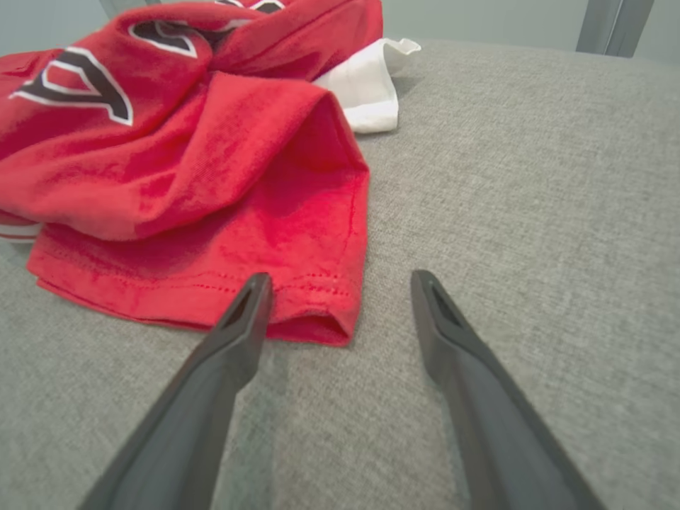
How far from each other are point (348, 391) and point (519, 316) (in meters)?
0.054

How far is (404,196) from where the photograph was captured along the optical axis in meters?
0.144

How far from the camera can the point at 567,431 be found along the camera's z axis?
83mm

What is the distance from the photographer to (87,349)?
0.407 feet

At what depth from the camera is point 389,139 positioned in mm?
173

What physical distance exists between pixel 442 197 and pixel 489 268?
0.038 m

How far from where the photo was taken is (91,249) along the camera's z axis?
143mm

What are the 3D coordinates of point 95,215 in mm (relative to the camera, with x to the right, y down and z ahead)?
(-86, -14, 118)

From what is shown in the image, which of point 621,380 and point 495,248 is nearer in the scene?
point 621,380

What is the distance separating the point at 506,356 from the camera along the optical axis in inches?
3.78

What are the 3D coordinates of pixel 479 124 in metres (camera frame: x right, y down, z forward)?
(0.068, -0.064, 0.172)

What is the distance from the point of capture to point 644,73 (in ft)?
0.624

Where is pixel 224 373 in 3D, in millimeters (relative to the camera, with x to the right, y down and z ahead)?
(-25, 25, 74)

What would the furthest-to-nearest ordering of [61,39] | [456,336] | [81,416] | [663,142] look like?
[61,39] > [663,142] > [81,416] > [456,336]

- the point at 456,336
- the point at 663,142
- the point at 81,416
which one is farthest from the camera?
the point at 663,142

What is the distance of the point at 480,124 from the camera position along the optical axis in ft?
0.563

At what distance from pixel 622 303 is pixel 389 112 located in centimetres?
12.6

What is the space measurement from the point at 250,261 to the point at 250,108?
0.057 metres

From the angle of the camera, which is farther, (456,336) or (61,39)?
(61,39)

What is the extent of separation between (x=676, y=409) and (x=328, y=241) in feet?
0.341

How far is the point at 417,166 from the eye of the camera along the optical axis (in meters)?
0.156

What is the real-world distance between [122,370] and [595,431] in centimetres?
13.8
